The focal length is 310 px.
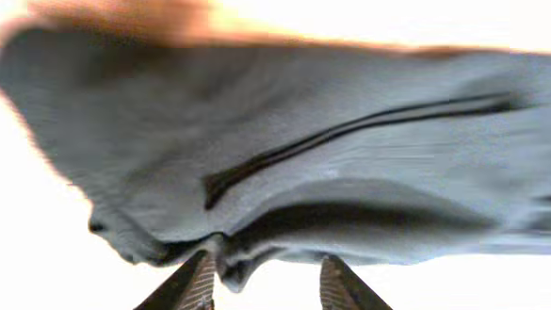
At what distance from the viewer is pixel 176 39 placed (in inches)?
5.36

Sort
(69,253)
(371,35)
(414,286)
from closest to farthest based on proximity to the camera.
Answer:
(371,35)
(69,253)
(414,286)

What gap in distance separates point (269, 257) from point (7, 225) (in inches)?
7.69

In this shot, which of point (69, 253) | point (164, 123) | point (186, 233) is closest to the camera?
point (164, 123)

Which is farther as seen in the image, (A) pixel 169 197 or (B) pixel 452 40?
(A) pixel 169 197

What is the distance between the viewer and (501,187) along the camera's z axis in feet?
0.685

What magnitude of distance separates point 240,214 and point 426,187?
128 mm

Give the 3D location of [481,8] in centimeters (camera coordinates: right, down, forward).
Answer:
(9.1, -6.4, 13.6)

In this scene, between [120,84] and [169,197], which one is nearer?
[120,84]

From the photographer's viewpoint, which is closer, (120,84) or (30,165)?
(120,84)

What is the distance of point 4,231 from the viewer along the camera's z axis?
0.219 metres

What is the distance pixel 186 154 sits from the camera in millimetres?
176

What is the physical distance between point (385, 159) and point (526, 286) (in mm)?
266

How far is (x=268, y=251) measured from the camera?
0.239 meters

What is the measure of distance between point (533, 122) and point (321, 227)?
14.3 cm

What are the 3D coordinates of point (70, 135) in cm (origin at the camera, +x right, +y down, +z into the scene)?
(-11.1, -1.1, 16.2)

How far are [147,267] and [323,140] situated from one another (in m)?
0.191

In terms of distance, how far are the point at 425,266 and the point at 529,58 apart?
0.197 meters

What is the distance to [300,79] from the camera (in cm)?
15.2

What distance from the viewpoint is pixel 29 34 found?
0.131m

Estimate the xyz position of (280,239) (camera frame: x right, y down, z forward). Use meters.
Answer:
(0.003, 0.063, 0.227)

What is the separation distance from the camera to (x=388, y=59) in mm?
147

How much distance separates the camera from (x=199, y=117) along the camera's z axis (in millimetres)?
161
